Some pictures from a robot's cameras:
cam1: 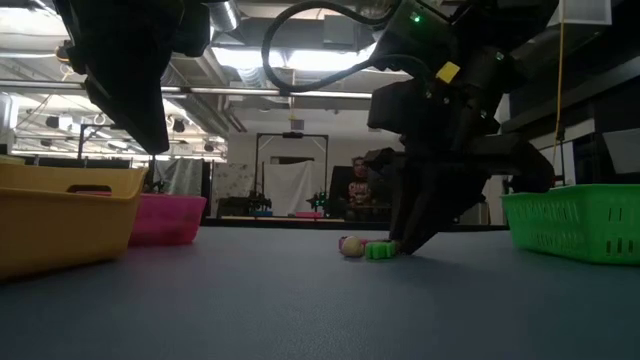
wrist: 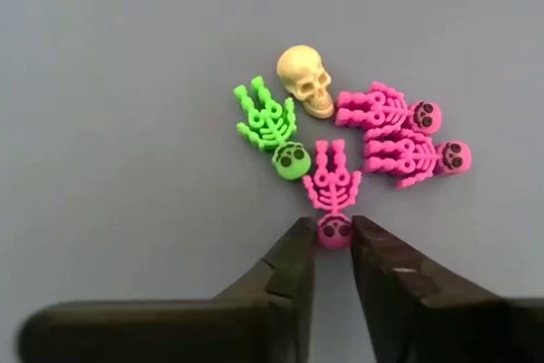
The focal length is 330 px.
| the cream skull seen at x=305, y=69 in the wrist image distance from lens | 0.10 m |
